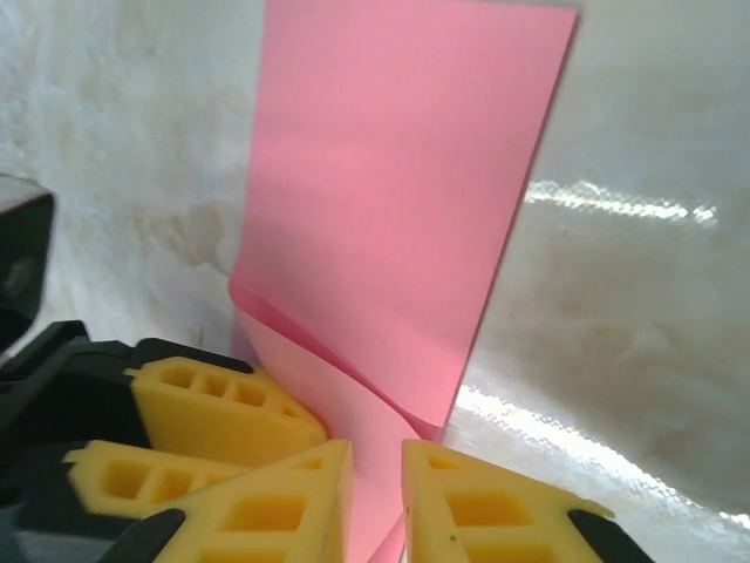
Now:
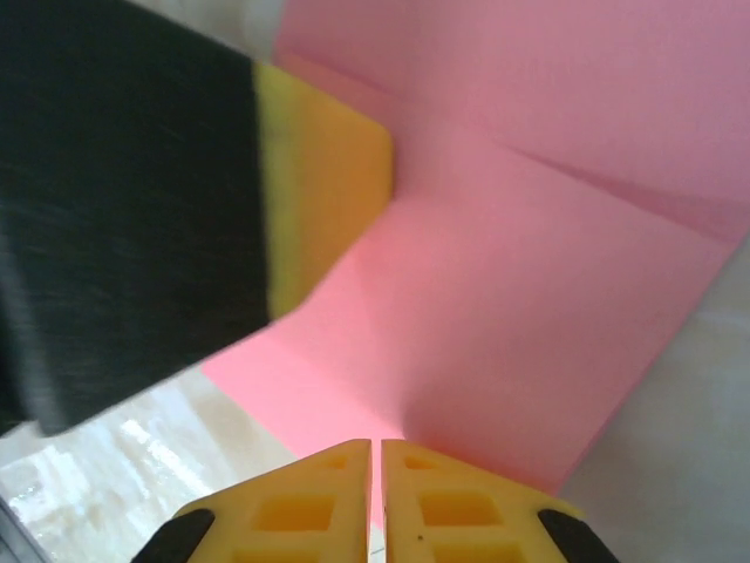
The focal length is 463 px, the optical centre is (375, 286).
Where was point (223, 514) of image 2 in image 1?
on the gripper
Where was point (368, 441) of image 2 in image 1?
on the gripper
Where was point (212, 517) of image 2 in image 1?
on the gripper
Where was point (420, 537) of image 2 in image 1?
on the gripper
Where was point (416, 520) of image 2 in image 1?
on the gripper
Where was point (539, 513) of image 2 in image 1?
on the gripper
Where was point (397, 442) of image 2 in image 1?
on the gripper
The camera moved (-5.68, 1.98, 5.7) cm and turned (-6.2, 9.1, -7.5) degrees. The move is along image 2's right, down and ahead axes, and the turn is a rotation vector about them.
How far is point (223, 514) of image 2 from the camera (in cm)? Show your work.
In image 1: it moves with the camera, so can't triangulate
Depth by eye ≈ 6.3 cm
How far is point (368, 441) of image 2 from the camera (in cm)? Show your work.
In image 1: it moves with the camera, so can't triangulate
Depth by eye ≈ 8.8 cm
